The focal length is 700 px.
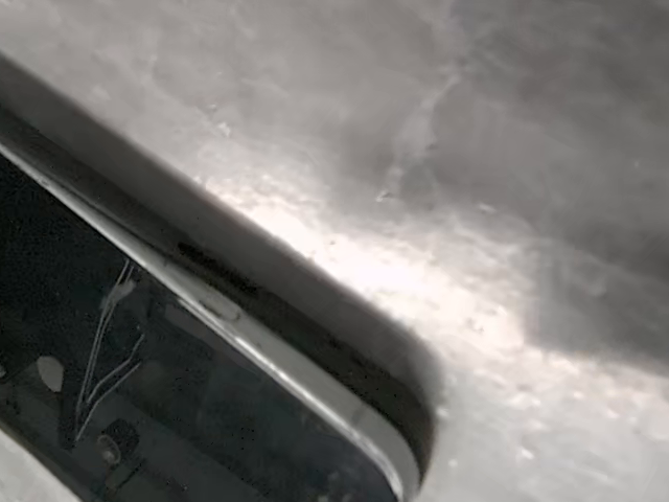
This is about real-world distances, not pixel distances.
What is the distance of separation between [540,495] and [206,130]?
0.087 m

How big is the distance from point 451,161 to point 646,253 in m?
0.031

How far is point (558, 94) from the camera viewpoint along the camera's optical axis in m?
0.110

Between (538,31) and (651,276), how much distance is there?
39mm

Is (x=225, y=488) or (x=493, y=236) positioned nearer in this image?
(x=493, y=236)

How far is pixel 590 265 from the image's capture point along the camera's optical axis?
119mm

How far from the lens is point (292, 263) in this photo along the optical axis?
0.446 feet

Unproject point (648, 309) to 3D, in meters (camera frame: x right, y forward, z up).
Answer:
(0.046, 0.119, -0.008)

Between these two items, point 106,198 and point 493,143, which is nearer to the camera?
point 493,143

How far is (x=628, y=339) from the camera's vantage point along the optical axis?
0.398 ft

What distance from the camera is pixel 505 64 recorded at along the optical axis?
0.364 feet

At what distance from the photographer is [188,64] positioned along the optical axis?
5.00 inches

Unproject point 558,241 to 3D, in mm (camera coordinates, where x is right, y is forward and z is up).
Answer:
(34, 119, 2)

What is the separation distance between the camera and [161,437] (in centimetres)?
15.2

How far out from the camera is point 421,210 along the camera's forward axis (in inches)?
4.88

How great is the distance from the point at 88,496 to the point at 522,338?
106 millimetres

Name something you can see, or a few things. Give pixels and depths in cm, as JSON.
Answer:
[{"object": "glossy black phone", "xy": [113, 359], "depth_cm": 15.0}]

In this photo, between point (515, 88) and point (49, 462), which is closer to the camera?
point (515, 88)
